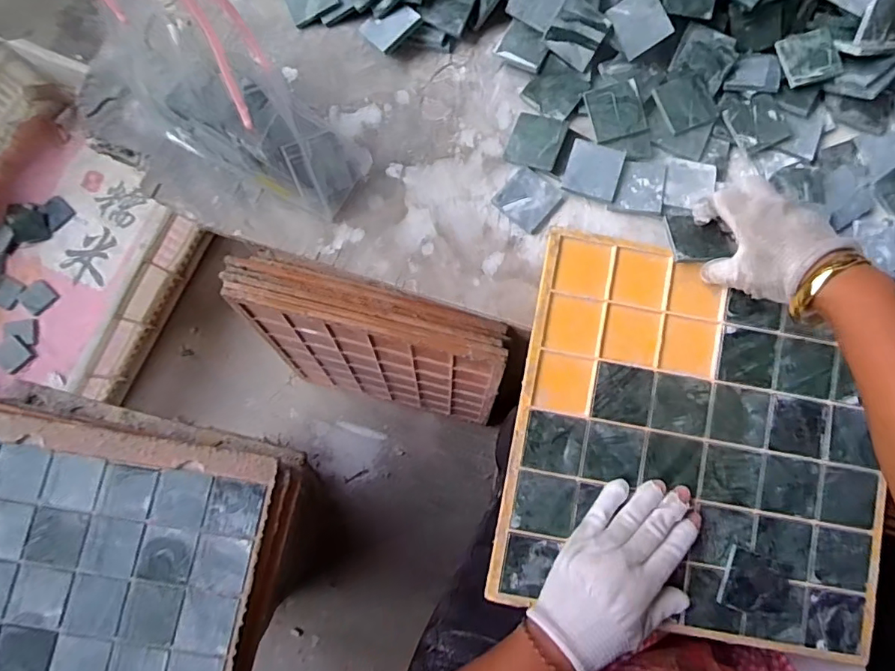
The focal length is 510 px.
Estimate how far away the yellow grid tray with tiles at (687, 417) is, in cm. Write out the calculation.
Endpoints: (514, 431), (885, 494)
Real size: about 32.4 cm
Apparent size = sqrt((885 - 514)^2 + (494 - 431)^2) = 376 px
Depth = focal length * real size / apparent size = 510 * 32.4 / 376 = 43.9 cm
